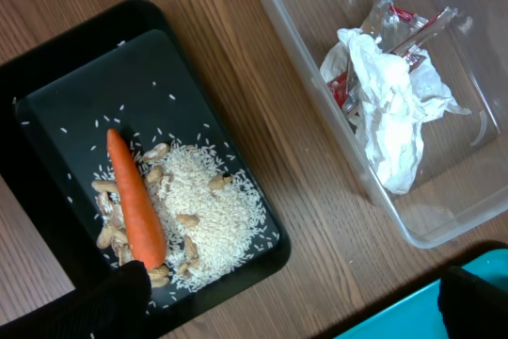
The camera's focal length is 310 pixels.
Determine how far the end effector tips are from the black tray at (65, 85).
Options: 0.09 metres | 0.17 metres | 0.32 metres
0.32 metres

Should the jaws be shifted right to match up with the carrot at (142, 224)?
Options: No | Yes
No

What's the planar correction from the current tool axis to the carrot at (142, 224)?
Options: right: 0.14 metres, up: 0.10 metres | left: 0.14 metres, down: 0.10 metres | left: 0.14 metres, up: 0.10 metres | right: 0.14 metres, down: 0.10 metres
left: 0.14 metres, down: 0.10 metres

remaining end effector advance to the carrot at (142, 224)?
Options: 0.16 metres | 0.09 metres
0.16 metres

